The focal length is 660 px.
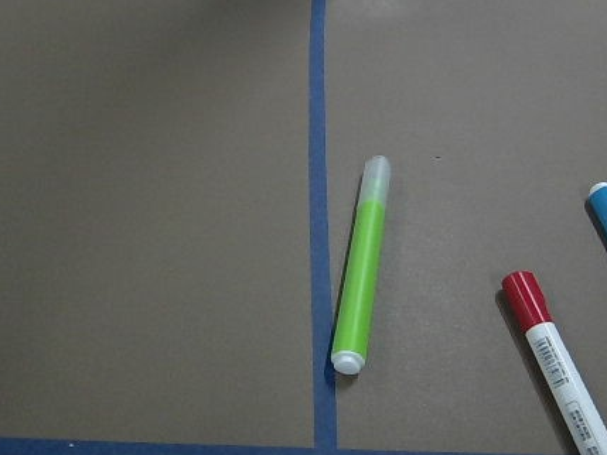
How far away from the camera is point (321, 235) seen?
0.348 m

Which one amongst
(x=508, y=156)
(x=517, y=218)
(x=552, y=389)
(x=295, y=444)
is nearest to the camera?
(x=295, y=444)

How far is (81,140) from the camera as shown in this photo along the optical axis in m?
0.368

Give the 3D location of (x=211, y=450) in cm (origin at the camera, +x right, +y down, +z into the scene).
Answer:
(-3.7, 9.1, 27.2)

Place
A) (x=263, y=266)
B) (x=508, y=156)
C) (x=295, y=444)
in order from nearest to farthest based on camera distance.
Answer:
(x=295, y=444) → (x=263, y=266) → (x=508, y=156)

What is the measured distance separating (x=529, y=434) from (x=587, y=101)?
0.259m

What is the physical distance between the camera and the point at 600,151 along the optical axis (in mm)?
417

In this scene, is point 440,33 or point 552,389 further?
point 440,33

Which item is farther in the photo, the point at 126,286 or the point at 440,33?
the point at 440,33

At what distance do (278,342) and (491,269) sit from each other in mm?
124

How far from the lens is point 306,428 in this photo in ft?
0.924

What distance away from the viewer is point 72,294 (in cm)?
30.9

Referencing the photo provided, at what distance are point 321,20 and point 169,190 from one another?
190 millimetres

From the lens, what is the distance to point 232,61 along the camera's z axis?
1.398 feet

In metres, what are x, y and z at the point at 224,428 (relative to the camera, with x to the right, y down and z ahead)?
(-0.033, 0.085, 0.278)

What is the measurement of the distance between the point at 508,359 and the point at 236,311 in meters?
0.133

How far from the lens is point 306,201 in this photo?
14.22 inches

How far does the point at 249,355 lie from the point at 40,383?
0.288ft

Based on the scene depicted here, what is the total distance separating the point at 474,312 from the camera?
32.9 cm

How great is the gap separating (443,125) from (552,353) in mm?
169

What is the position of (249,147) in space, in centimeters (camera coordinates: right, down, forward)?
(-3.1, -4.6, 38.1)

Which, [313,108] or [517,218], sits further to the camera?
[313,108]

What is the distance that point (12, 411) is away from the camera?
0.272 metres
